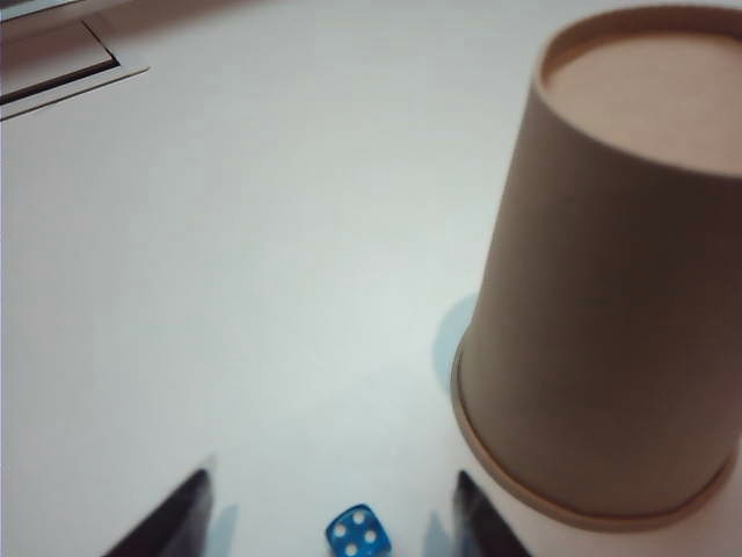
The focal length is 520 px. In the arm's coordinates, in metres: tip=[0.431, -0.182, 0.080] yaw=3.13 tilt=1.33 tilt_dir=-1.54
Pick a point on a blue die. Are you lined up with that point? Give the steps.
Blue die: pixel (358, 536)
Going straight down, the gripper lands at: (355, 546)
Offset right in the image ≈ 0.000 m
Offset up in the image ≈ 0.002 m
Image right, in the arm's axes = (cos(yaw), sin(yaw)) = (cos(3.13), sin(3.13)) = (-1.000, 0.012)
Image up, in the arm's axes = (-sin(yaw), cos(yaw)) = (-0.012, -1.000)
Move = offset right × image right + offset up × image up = 0.000 × (-1.000, 0.012) + 0.002 × (-0.012, -1.000) = (0.000, -0.002) m
Goal = tip + move = (0.431, -0.182) + (0.000, -0.002) = (0.431, -0.184) m
Length of the move = √(0.000² + (-0.002)²) = 0.002 m
Lined up (within 0.02 m)? 0.002 < 0.02, so yes
